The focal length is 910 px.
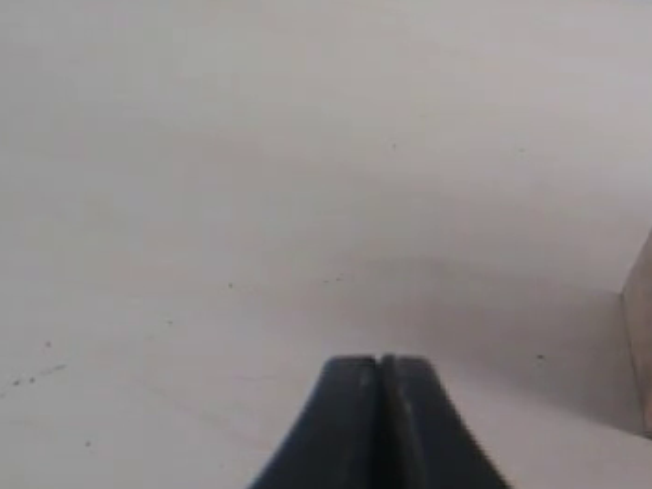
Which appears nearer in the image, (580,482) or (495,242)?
(580,482)

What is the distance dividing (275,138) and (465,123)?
105 mm

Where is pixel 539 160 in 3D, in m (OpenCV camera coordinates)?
(0.110, -0.043, 0.463)

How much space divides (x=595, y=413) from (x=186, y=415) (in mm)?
147

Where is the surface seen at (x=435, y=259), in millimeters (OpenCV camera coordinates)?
(47, 6, 393)

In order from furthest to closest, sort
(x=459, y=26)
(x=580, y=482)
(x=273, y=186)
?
(x=459, y=26), (x=273, y=186), (x=580, y=482)

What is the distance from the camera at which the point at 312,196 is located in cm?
41.8

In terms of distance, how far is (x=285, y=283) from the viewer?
372mm

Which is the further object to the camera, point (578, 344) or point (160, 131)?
point (160, 131)

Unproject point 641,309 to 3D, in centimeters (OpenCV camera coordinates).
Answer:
(12.4, 2.6, 35.7)

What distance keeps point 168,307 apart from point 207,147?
0.349 feet

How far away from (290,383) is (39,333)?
0.303ft

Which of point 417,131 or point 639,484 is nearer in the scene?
point 639,484

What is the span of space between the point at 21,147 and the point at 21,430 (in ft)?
0.518

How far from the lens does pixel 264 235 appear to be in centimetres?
39.4

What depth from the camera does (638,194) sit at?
0.450 metres

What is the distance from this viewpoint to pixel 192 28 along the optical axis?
52.4cm

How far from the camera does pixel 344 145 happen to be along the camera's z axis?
0.452 meters

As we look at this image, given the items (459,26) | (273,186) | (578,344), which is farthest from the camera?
(459,26)

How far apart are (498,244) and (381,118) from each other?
0.107 metres

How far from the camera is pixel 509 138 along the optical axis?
0.475 meters

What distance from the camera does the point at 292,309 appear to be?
1.187 ft

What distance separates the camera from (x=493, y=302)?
0.377m
